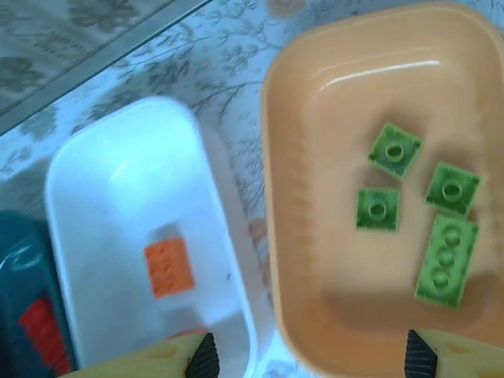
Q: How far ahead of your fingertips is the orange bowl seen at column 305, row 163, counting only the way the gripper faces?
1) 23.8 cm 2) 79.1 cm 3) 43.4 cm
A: 1)
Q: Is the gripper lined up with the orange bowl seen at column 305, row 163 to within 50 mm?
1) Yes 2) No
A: 1)
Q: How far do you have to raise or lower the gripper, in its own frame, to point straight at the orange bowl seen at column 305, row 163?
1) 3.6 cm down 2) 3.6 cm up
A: 1)
